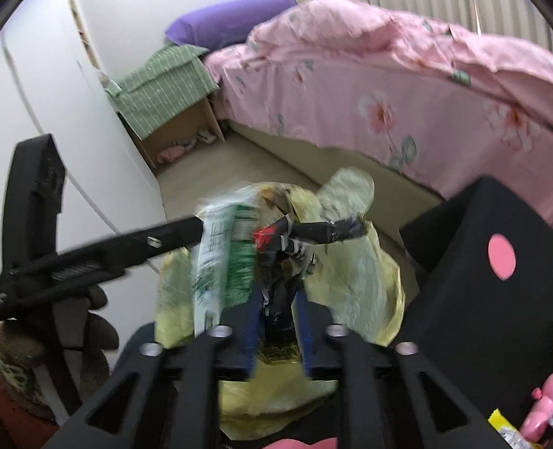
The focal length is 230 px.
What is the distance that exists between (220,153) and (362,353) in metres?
1.560

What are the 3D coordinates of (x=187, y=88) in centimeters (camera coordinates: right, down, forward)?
(-55.6, -86.0, 117.3)

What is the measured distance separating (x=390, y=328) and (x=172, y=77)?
1.548m

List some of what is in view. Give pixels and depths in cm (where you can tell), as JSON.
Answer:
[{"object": "milk carton", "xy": [222, 264]}, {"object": "white wardrobe", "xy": [49, 76]}, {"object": "crumpled dark wrapper", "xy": [277, 300], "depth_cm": 11.5}, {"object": "pink toy", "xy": [546, 403]}]

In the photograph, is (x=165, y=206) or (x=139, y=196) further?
(x=165, y=206)

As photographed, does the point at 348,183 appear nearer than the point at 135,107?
Yes

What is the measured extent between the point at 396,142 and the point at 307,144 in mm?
416

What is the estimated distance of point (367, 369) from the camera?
0.057 metres

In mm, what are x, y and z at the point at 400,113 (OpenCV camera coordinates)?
(264, -241, 395)

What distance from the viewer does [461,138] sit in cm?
29.3

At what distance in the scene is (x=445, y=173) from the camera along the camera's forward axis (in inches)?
14.62

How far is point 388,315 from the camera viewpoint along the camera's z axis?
5.76 inches

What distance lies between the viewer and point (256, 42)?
66.6cm

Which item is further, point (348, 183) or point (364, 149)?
point (364, 149)

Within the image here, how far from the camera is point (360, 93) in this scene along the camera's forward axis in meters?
0.454

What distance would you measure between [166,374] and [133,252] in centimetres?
6.4

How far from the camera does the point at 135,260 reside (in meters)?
0.099

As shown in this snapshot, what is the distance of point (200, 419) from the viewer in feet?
0.129
